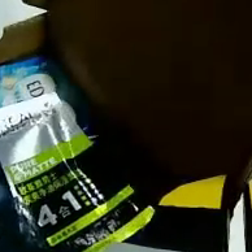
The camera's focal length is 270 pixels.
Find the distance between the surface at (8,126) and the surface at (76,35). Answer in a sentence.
The vector from the surface at (8,126) to the surface at (76,35) has a length of 4.3 in.

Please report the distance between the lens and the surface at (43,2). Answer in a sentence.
Along the camera's viewing axis, the surface at (43,2) is 12.2 in out.

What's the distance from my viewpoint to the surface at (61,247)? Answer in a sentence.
From the viewpoint of this photo, the surface at (61,247) is 6.5 in away.

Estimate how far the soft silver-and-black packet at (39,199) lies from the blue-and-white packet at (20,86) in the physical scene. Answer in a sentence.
Taking depth into account, the blue-and-white packet at (20,86) and the soft silver-and-black packet at (39,199) are 6.7 in apart.

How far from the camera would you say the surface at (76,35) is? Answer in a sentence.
Measured from the camera, the surface at (76,35) is 10.3 in away.

